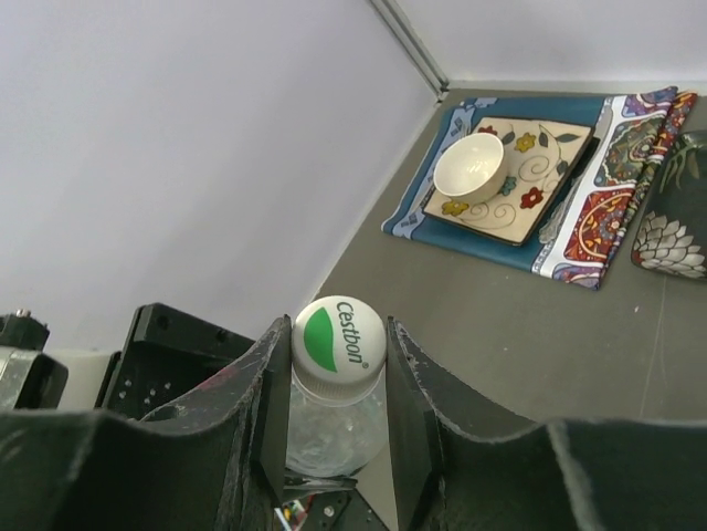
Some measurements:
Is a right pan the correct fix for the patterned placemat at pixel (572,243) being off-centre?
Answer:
Yes.
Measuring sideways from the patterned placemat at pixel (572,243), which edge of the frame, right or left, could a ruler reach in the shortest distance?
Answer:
Right.
